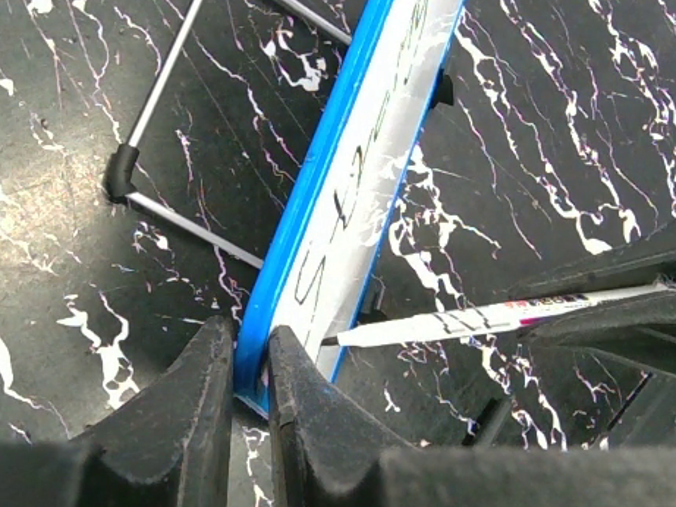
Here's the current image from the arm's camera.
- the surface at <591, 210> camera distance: 50 centimetres
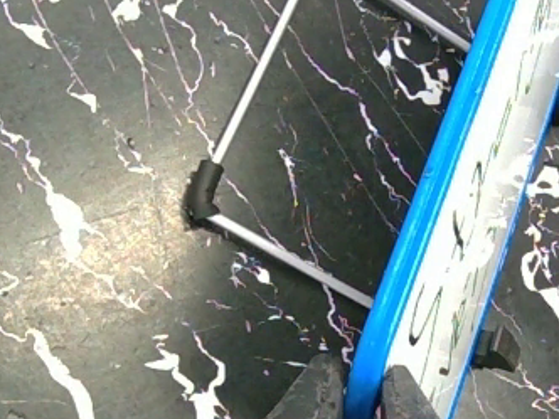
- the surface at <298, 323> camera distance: 33 centimetres
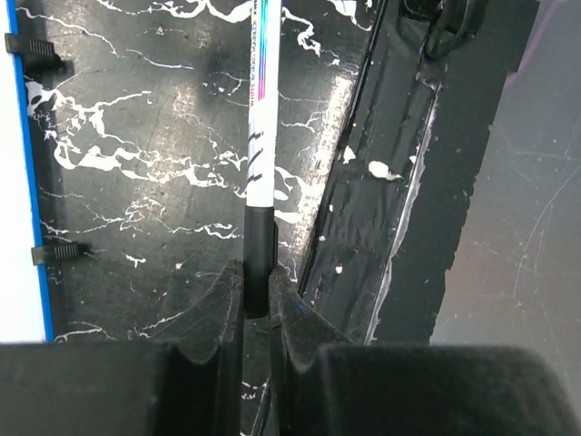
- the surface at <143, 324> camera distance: 31 centimetres
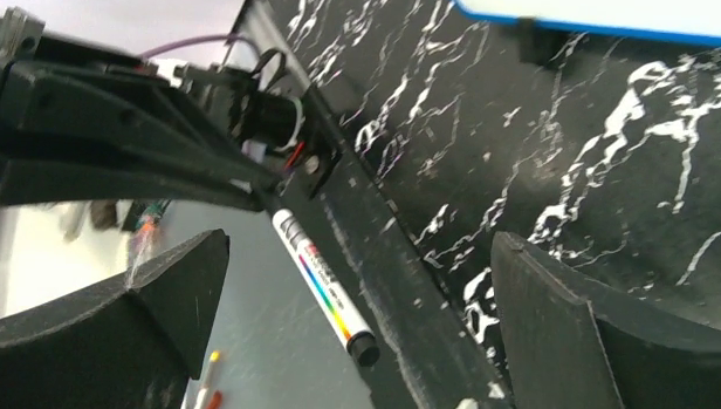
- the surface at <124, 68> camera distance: 25 centimetres
